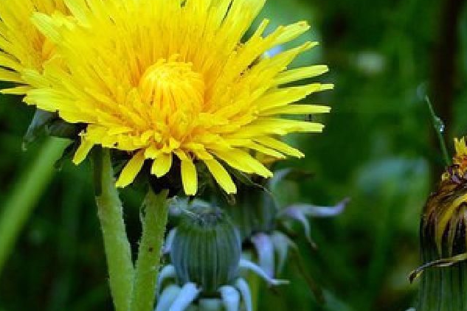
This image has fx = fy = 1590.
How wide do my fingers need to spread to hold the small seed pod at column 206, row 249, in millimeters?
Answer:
10 mm
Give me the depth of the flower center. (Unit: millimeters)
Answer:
200 mm
